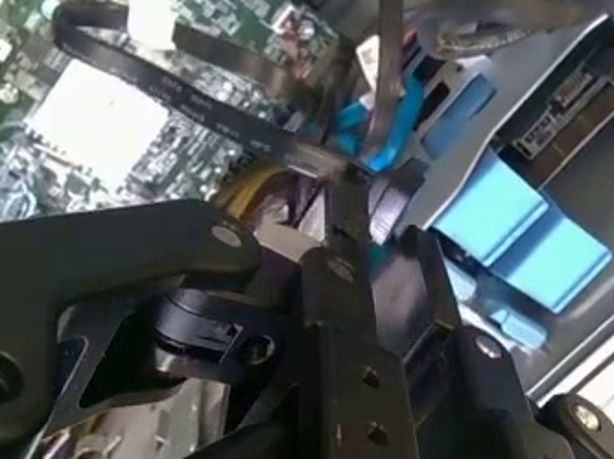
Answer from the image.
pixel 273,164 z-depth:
28 cm
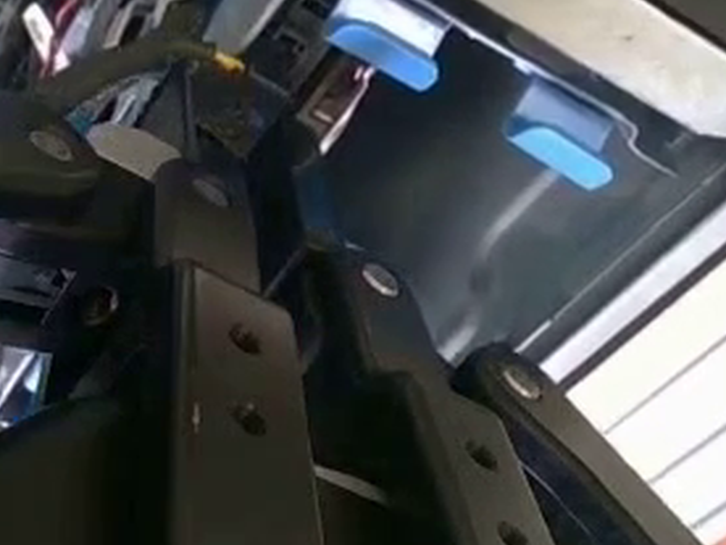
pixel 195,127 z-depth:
13 cm
